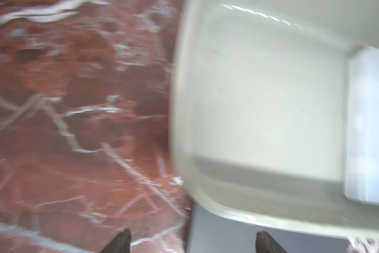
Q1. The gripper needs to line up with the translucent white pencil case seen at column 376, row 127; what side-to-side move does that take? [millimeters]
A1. 241 mm to the right

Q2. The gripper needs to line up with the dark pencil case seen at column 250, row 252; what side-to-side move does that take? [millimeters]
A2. 63 mm to the right

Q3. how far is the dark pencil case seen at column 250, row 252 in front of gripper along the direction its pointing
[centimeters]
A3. Approximately 4.7 cm

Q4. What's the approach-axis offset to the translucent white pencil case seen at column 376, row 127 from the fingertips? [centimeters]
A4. Approximately 14.0 cm

